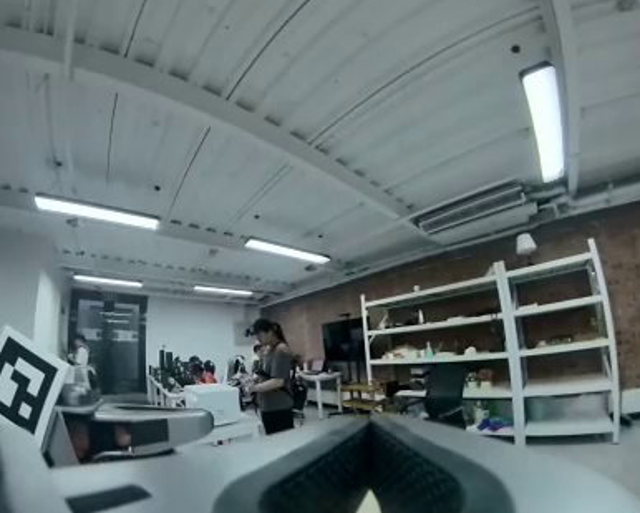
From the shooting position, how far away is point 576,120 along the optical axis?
112.2 cm

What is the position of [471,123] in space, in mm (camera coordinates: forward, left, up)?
(1640, -1125, 1083)

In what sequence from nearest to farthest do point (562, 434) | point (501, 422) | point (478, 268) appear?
1. point (562, 434)
2. point (501, 422)
3. point (478, 268)

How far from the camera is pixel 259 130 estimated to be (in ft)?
5.62

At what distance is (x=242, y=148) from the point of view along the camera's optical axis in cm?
202.9

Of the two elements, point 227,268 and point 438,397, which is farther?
point 227,268

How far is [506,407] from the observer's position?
1.96 metres

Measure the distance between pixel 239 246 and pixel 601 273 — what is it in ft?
13.89

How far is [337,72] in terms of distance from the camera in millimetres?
1409

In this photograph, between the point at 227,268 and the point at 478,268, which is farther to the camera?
the point at 227,268

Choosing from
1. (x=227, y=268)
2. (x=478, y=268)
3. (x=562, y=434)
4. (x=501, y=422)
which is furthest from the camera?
(x=227, y=268)

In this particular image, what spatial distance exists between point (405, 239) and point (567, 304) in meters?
2.38

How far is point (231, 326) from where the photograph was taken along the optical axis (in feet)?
18.99

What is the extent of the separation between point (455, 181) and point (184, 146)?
100.11 inches

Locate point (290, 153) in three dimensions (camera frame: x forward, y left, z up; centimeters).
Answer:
(185.9, 22.9, 76.5)

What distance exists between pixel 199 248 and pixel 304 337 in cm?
282.1

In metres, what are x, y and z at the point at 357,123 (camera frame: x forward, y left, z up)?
(1.795, -0.249, 1.005)

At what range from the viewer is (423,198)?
8.895ft

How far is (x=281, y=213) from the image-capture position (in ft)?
10.00

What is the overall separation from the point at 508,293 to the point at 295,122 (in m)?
2.44

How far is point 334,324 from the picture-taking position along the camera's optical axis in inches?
167.61

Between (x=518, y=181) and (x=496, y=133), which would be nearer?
(x=496, y=133)

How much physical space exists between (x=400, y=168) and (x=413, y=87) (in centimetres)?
88.0
